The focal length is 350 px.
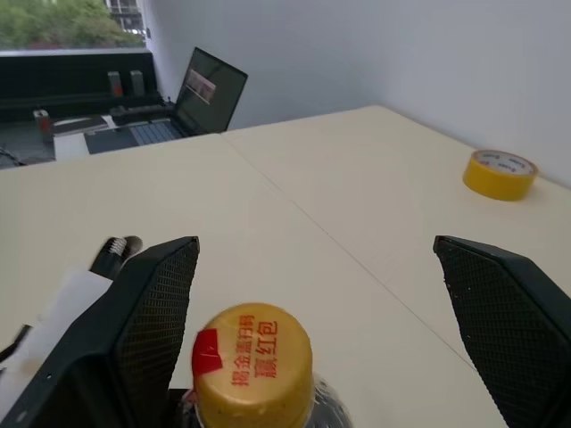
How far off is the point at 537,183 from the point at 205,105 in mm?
714

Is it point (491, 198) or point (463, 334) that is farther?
point (491, 198)

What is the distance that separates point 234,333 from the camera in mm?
79

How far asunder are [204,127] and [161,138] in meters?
0.12

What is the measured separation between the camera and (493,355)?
0.08 meters

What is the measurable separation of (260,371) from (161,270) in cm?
3.1

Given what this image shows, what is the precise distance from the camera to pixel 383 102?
2.637 feet

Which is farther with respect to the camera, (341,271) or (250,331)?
(341,271)

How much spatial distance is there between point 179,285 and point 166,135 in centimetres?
89.1

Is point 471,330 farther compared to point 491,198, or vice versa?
point 491,198

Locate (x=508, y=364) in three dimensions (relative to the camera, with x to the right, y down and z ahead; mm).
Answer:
(47, 31, 71)

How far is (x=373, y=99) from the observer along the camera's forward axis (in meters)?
0.82

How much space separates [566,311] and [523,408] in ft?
0.07

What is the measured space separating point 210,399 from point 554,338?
6.7 centimetres

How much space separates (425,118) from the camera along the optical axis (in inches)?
28.76

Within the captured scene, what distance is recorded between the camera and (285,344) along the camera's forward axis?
0.08 m

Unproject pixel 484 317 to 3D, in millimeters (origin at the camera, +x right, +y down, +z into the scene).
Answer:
(46, 24, 79)

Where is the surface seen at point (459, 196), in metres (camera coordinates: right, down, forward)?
(0.258, -0.024, 0.504)

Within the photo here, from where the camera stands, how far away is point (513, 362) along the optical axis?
70 mm

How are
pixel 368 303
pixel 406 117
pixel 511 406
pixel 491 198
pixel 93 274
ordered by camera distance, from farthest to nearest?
pixel 406 117 > pixel 491 198 > pixel 368 303 > pixel 93 274 > pixel 511 406

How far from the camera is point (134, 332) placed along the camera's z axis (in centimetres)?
6.3

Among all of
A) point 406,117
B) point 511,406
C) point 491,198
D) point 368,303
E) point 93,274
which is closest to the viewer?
point 511,406

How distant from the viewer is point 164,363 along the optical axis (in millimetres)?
75
